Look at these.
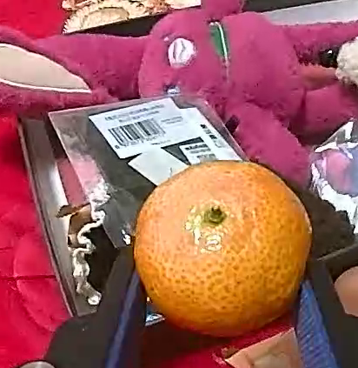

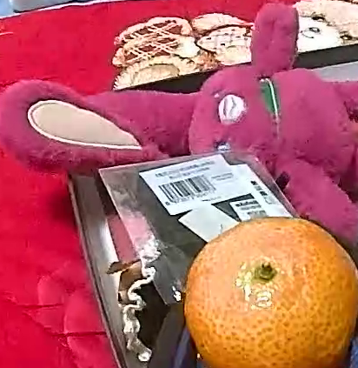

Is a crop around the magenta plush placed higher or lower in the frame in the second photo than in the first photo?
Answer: lower
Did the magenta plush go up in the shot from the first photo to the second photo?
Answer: no
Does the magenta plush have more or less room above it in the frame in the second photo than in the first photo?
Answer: more
